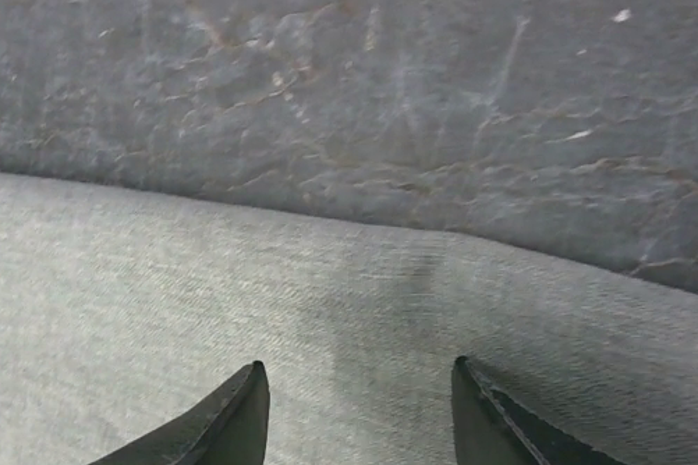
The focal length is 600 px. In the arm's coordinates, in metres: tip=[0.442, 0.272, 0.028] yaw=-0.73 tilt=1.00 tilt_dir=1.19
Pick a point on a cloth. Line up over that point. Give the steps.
Cloth: pixel (18, 312)
Spot straight below the gripper: (386, 371)
Offset right in the picture ≈ -0.172 m
Offset up in the picture ≈ 0.018 m
Picture right, in the arm's axes = (cos(yaw), sin(yaw)) = (cos(-0.73), sin(-0.73)) = (0.745, -0.667)
Picture up, in the arm's axes = (-sin(yaw), cos(yaw)) = (0.667, 0.745)
Move = offset right × picture right + offset up × picture up = -0.172 × (0.745, -0.667) + 0.018 × (0.667, 0.745) = (-0.116, 0.128) m
New position = tip + move = (0.442, 0.272) + (-0.116, 0.128) = (0.326, 0.400) m
Length of the move = √((-0.116)² + 0.128²) = 0.173 m
Lined up before the move (within 0.02 m)? 0.173 ≥ 0.02, so no
